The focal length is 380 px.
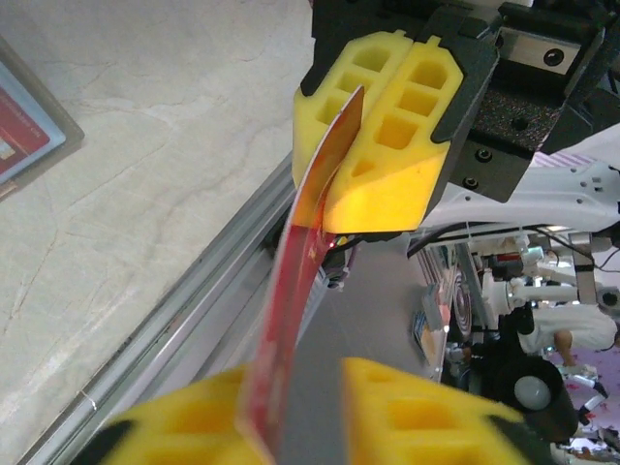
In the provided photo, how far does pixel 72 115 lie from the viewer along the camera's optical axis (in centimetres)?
25.8

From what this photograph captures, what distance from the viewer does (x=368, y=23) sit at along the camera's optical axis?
13.3 cm

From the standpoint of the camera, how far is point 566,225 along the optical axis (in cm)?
37.9

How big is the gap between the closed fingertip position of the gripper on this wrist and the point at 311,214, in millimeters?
40

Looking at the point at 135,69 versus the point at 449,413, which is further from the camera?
the point at 135,69

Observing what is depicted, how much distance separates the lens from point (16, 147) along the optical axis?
21.8cm

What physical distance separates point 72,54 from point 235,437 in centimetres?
29.7

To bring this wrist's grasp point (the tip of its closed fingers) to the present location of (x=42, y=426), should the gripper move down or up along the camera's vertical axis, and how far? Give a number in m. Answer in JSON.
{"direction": "down", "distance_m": 0.076}

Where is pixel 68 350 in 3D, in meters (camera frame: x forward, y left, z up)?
(0.235, 0.147, -0.073)

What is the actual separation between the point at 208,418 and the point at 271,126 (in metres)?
0.418

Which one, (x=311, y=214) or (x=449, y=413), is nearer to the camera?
(x=449, y=413)

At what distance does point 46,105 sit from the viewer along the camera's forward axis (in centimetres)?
23.9

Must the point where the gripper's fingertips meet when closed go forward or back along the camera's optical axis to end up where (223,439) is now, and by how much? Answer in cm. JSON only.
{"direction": "back", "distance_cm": 3.2}

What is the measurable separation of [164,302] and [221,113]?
0.196m

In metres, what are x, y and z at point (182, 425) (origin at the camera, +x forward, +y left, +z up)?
(0.071, 0.023, -0.036)

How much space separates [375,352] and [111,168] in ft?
1.541

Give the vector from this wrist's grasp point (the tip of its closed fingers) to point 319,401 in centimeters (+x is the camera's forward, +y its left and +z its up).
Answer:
(35.9, -1.7, -16.5)

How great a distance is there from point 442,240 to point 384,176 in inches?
24.94

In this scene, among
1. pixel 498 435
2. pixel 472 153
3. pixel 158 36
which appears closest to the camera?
pixel 498 435

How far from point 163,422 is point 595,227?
436mm

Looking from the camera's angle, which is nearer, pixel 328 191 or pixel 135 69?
pixel 328 191

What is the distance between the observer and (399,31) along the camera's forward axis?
0.423 feet

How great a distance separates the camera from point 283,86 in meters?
0.486

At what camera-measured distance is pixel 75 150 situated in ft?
0.838

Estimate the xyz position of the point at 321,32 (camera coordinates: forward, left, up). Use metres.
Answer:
(0.152, -0.007, 0.081)

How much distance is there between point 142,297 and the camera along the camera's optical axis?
282 mm

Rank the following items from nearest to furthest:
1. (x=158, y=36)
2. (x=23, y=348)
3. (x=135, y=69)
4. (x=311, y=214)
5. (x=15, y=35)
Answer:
(x=311, y=214) → (x=23, y=348) → (x=15, y=35) → (x=135, y=69) → (x=158, y=36)
